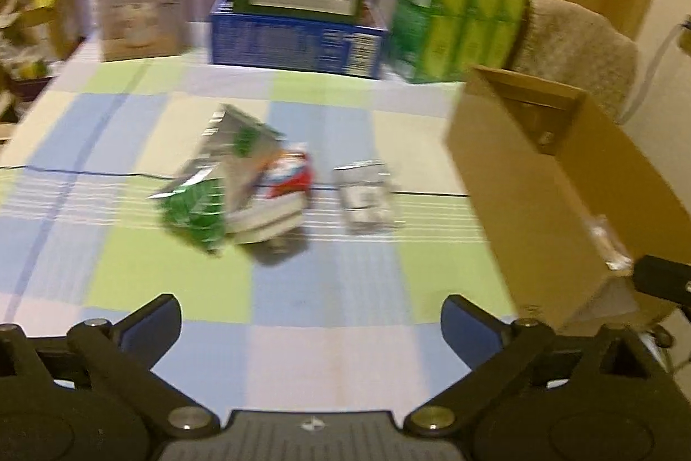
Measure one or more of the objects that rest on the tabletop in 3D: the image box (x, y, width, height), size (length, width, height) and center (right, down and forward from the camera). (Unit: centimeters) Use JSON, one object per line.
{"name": "clear plastic packet", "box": [333, 161, 64, 71], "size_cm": [7.2, 6.7, 3.0], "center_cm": [2.7, -4.0, 45.5]}

